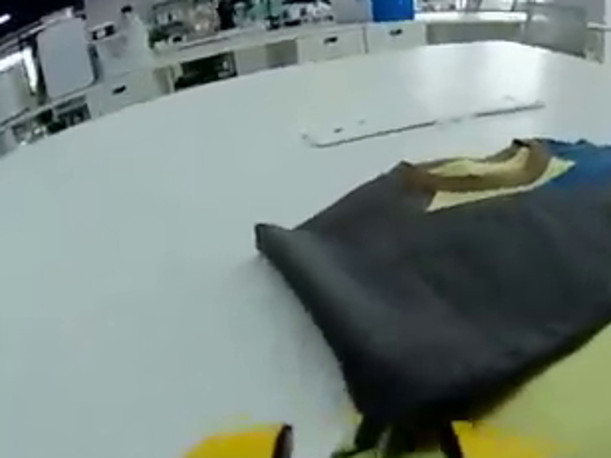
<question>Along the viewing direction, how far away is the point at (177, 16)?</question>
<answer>Approx. 5.407 m.</answer>
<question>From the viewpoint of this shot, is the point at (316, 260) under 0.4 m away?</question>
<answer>Yes.</answer>
